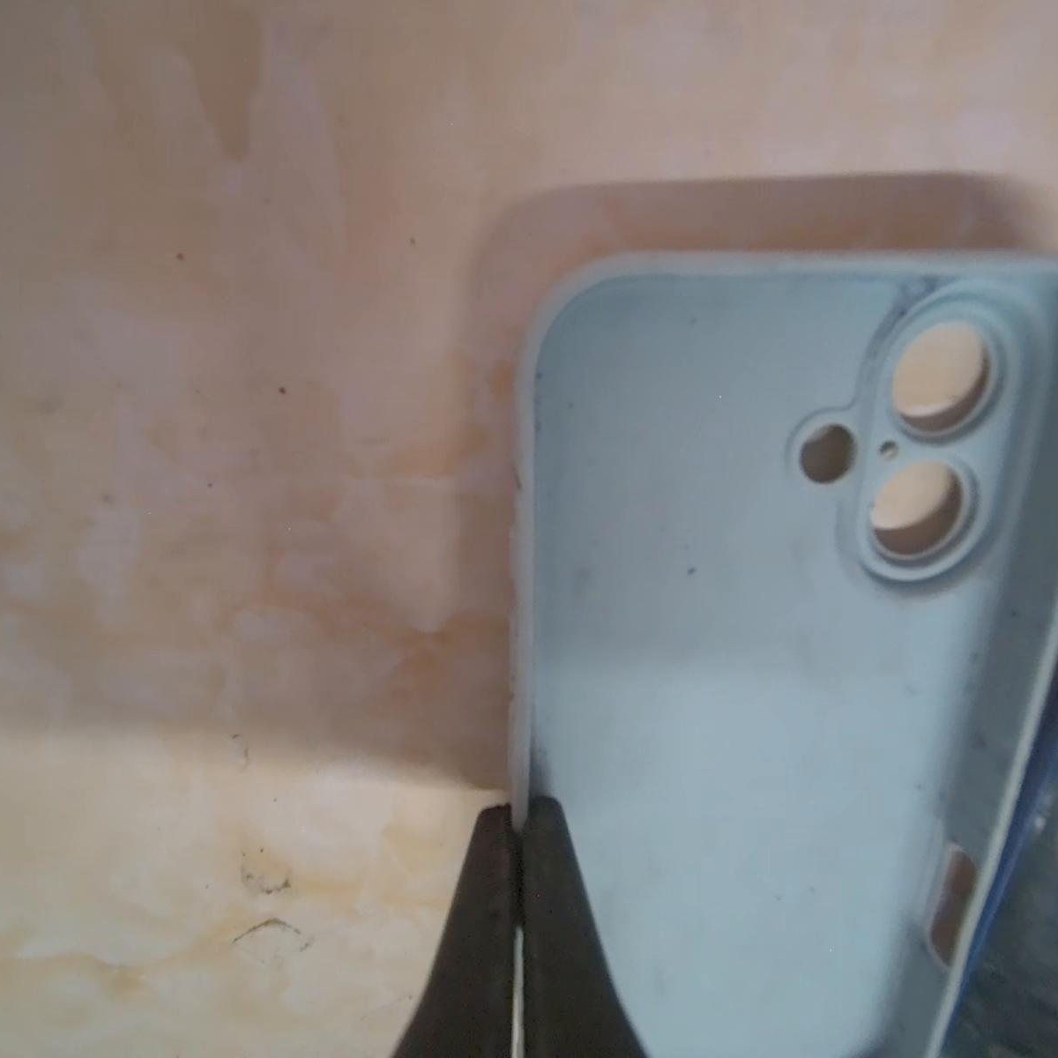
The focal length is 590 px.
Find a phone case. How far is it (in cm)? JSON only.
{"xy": [782, 685], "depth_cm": 9.1}
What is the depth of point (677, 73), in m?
0.068
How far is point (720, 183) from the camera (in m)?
0.072
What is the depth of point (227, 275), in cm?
7.3
